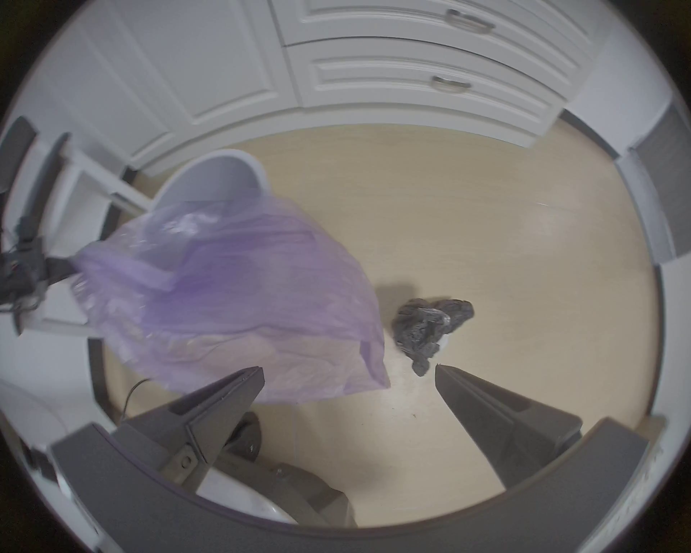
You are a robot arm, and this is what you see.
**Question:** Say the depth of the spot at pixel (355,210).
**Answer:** Estimated at 41.1cm.

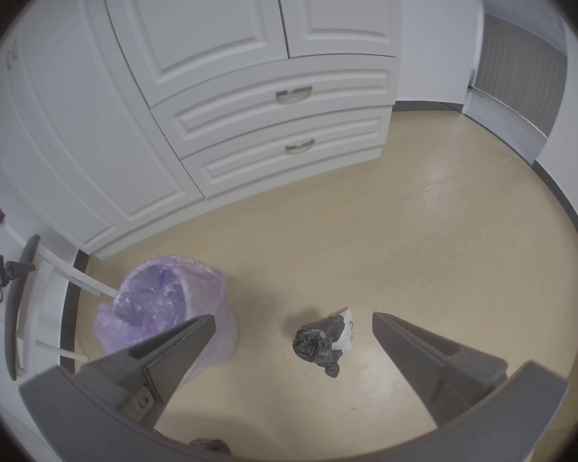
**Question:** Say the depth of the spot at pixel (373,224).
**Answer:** Estimated at 53.7cm.

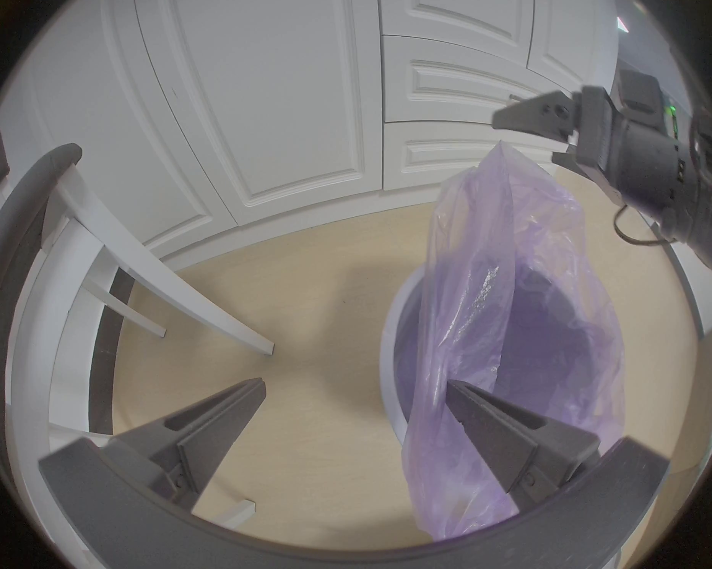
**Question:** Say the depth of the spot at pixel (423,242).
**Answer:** Estimated at 51.1cm.

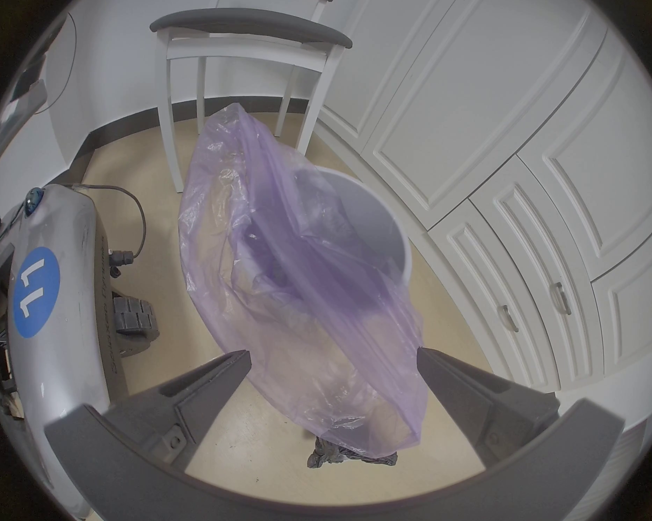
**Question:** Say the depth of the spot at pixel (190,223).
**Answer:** Estimated at 13.6cm.

